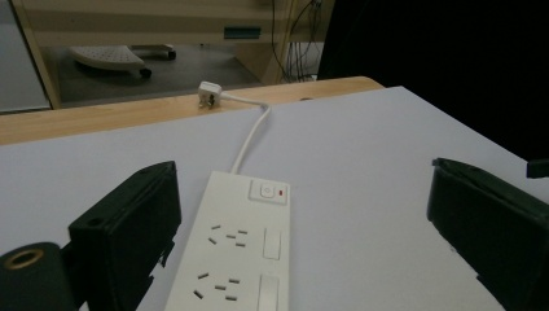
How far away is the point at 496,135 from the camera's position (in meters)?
0.828

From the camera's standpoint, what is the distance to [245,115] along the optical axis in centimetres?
43.2

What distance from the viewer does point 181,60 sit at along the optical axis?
2.005m

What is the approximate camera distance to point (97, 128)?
374 millimetres

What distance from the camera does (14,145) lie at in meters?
0.302

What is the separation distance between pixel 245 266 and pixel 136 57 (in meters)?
1.808

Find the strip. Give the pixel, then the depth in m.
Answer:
[240,253], 0.226 m

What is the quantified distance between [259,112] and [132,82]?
1480 millimetres

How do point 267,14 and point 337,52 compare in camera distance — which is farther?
point 267,14

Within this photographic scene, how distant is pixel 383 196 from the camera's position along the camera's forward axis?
346mm

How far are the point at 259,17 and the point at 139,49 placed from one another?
0.950 metres

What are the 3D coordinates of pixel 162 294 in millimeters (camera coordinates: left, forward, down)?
(85, 213, 107)

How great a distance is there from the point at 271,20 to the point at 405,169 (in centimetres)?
145.1

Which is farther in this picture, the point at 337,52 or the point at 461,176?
the point at 337,52

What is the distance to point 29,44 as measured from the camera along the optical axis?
1081 mm

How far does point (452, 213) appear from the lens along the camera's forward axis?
0.267 feet

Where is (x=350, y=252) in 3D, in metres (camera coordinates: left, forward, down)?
(-0.075, 0.273, 0.095)

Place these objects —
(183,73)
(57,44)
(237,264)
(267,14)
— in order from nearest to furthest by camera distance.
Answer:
(237,264), (57,44), (267,14), (183,73)

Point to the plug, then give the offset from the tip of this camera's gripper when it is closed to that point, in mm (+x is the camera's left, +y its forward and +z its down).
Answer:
[211, 91], offset (110, 338, -109)
